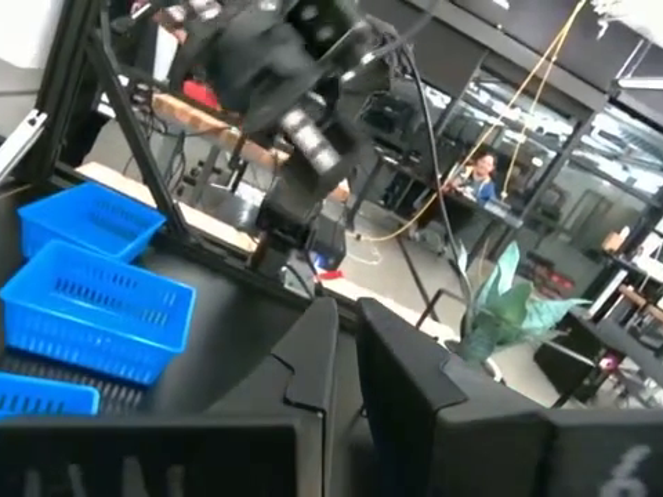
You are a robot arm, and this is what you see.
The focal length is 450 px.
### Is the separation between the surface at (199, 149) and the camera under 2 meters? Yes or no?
No.

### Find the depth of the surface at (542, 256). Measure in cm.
425.8 centimeters.

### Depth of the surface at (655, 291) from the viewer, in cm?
331.3 centimeters.

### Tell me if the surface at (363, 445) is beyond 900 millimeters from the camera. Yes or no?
No.

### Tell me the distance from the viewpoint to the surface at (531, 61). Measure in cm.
380.4 centimeters.

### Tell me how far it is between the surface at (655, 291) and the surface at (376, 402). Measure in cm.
396.7 centimeters.

